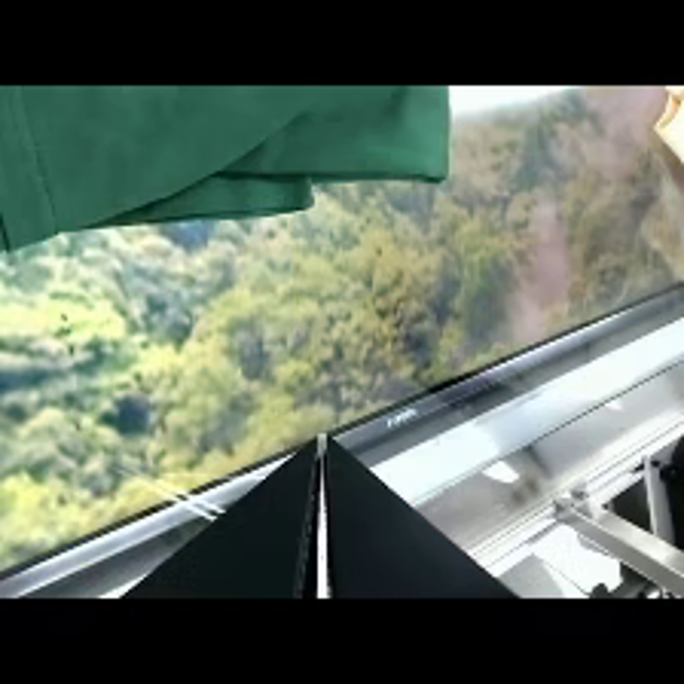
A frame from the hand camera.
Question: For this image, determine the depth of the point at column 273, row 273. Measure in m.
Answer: Looks like 0.444m.

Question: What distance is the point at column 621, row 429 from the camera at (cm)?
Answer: Close to 64.2cm.

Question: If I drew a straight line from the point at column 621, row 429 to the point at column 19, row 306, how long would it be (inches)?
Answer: Just about 20.0in.

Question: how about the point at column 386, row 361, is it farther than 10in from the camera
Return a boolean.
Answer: True

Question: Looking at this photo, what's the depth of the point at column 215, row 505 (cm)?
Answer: About 43.7cm.

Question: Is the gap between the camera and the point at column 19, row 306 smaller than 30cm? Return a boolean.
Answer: False

